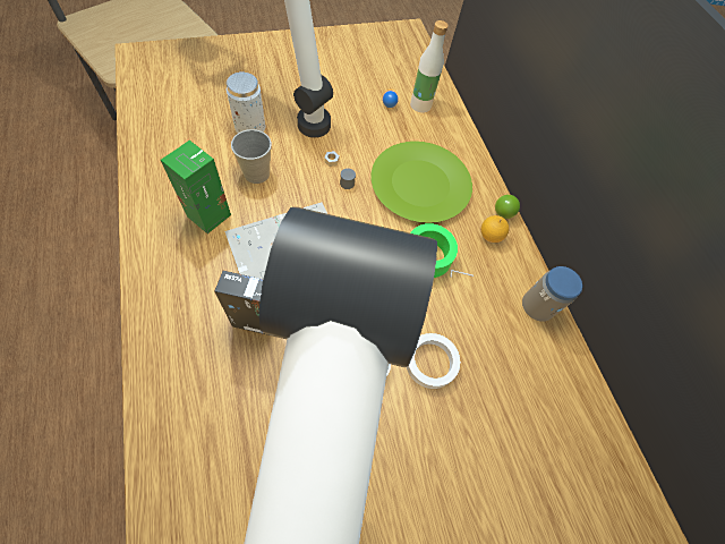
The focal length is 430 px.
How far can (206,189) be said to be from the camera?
86.0 centimetres

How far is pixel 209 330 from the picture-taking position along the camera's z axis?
33.71 inches

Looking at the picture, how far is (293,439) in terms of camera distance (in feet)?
0.820

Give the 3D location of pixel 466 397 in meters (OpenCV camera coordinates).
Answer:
(0.201, 0.242, 0.839)

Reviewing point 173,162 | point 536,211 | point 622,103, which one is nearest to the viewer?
point 173,162

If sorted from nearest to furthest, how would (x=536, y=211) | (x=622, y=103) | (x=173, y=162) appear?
(x=173, y=162)
(x=622, y=103)
(x=536, y=211)

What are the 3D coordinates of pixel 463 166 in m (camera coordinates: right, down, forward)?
(0.255, -0.267, 1.093)

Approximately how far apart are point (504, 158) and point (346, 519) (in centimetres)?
127.1

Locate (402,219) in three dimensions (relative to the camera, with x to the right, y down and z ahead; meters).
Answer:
(0.095, -0.124, 1.020)

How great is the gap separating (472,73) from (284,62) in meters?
0.611

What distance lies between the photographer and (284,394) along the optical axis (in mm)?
263

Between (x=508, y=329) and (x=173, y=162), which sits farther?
(x=508, y=329)

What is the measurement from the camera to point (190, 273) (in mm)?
909

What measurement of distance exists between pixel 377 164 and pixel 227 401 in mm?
641

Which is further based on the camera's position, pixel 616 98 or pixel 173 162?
pixel 616 98

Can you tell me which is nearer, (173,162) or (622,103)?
(173,162)

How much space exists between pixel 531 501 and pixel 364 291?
2.327ft

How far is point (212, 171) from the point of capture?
84.0 centimetres

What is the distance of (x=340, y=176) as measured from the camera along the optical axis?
1.027 meters

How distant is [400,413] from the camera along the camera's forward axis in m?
0.815

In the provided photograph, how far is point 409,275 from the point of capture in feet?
0.838

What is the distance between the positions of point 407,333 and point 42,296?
1.757 metres

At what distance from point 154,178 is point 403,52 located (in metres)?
0.806
